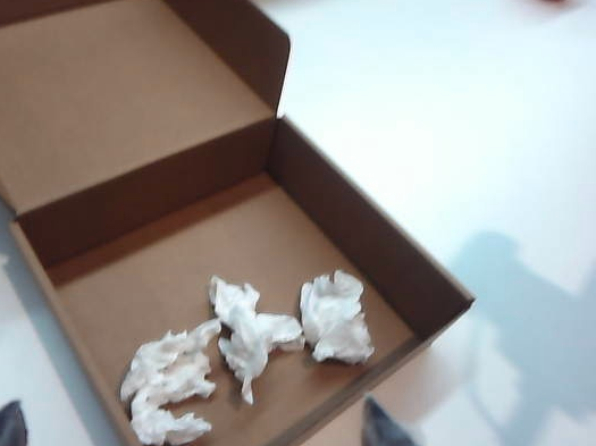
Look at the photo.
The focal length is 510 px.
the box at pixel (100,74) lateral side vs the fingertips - Left.
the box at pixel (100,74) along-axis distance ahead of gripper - 32 cm.
